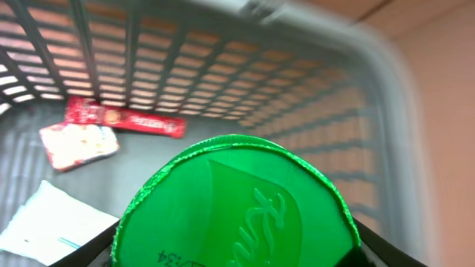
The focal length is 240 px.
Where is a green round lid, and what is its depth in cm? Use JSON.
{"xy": [238, 207], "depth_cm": 6.7}
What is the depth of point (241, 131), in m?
0.42
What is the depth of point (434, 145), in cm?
43.4
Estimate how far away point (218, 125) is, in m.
0.41
